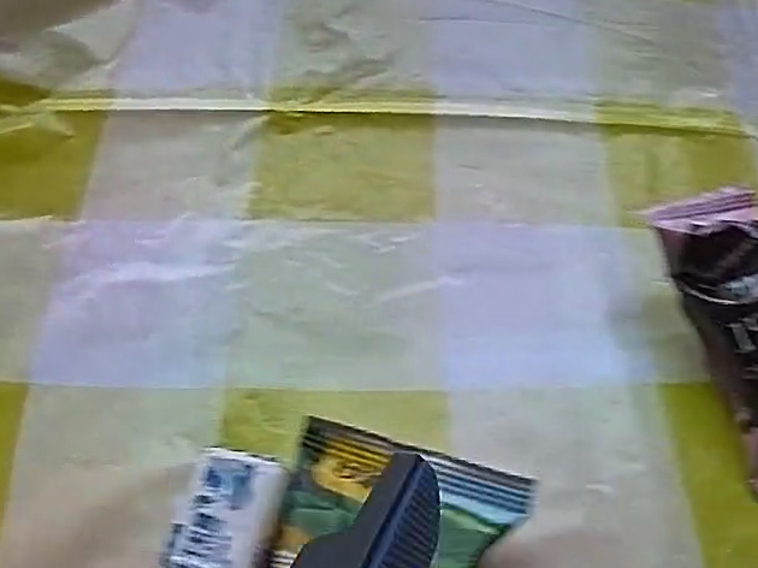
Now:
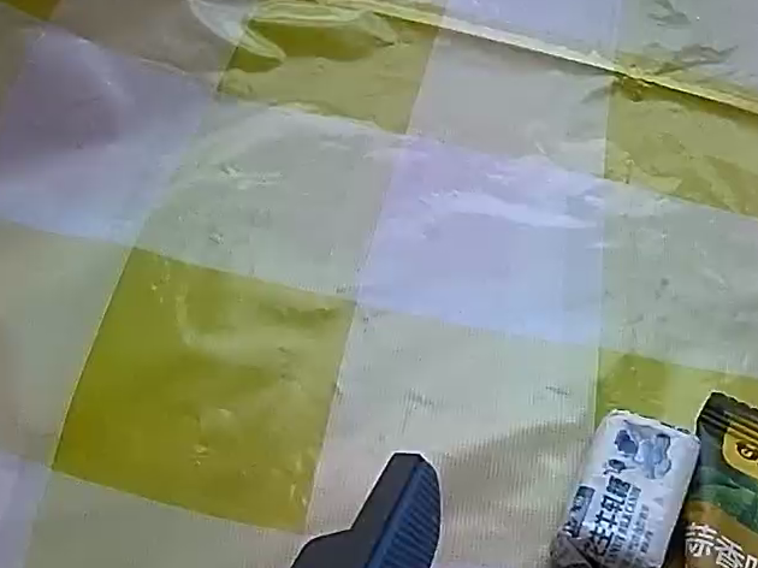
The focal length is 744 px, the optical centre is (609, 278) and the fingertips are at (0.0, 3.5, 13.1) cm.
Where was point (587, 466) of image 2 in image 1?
[180, 504]
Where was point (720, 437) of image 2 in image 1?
[317, 459]
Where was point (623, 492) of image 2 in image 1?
[208, 526]
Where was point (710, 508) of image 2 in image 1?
[293, 532]
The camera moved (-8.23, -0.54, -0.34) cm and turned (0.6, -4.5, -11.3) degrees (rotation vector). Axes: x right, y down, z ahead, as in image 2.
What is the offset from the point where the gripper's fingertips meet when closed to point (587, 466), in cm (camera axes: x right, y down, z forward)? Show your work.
In image 1: (180, 504)
Lens distortion: too large to triangulate
Estimated depth ≈ 14.2 cm
Right of the camera = (x − centre x) × depth / focal length = (587 − 609) × 14.2 / 744 = -0.4 cm
Down from the camera = (y − centre y) × depth / focal length = (466 − 278) × 14.2 / 744 = 3.6 cm
Offset = (right, down, depth) − fingertips = (-0.4, 3.6, 14.2) − (0.0, 3.5, 13.1) = (-0.4, 0.1, 1.1) cm
Is that point where the fingertips would close? maybe
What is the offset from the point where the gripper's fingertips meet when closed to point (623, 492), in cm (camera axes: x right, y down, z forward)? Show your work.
In image 1: (208, 526)
Lens distortion: too large to triangulate
Estimated depth ≈ 13.9 cm
Right of the camera = (x − centre x) × depth / focal length = (623 − 609) × 13.9 / 744 = 0.3 cm
Down from the camera = (y − centre y) × depth / focal length = (492 − 278) × 13.9 / 744 = 4.0 cm
Offset = (right, down, depth) − fingertips = (0.3, 4.0, 13.9) − (0.0, 3.5, 13.1) = (0.3, 0.5, 0.8) cm
Is that point where the fingertips would close? maybe
